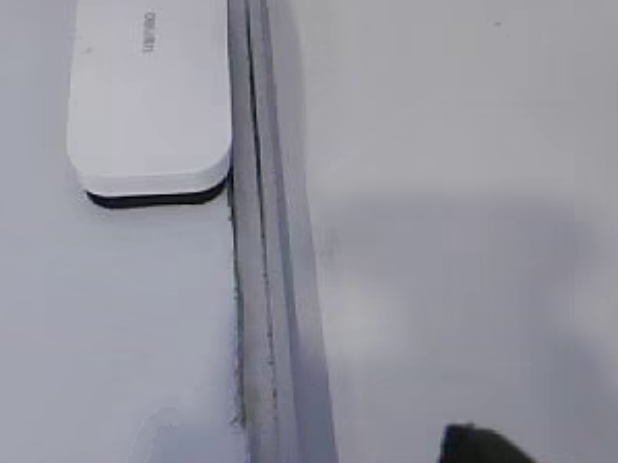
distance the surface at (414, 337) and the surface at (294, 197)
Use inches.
It's about 2.9 inches.

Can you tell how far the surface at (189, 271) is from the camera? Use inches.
14.0 inches or so.

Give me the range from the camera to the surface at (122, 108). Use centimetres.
The surface at (122, 108) sits about 37.0 centimetres away.

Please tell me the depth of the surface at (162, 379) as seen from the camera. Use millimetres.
Roughly 328 millimetres.

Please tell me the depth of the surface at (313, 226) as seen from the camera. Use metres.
Depth: 0.372 metres.

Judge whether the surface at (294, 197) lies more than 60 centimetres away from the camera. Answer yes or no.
no

